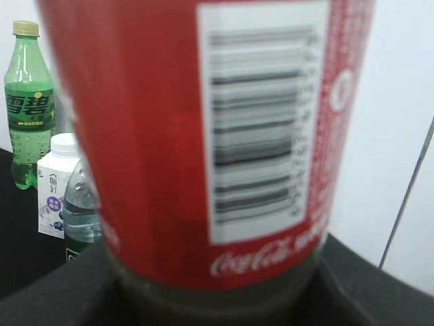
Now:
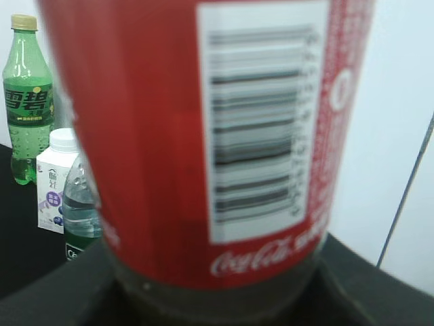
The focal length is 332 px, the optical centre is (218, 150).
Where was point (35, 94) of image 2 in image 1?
[36, 99]
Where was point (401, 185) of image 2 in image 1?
[401, 190]
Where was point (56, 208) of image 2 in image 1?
[57, 213]
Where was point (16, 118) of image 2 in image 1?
[17, 123]
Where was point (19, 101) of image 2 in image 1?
[20, 106]
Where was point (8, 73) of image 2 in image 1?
[9, 78]
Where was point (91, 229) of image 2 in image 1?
[92, 235]
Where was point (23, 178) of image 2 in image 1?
[23, 183]
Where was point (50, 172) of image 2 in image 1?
[51, 177]
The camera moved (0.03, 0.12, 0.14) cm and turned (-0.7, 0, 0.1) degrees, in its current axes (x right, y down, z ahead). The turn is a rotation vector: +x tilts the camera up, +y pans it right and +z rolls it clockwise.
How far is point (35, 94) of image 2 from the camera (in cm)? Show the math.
Match in image 1: (36, 99)
Lens distortion: small
Corrected for the turn = (36, 99) rotated by (0.7, 0, -0.1) degrees = (36, 95)
Parallax in x = 36 - 35 = 1 px, too small to triangulate
Estimated depth ≈ 46.3 cm
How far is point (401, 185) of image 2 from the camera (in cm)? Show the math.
Match in image 1: (401, 190)
Lens distortion: small
Corrected for the turn = (401, 190) rotated by (0.7, 0, -0.1) degrees = (401, 186)
Parallax in y = 186 - 185 = 1 px, too small to triangulate
Estimated depth ≈ 42.5 cm
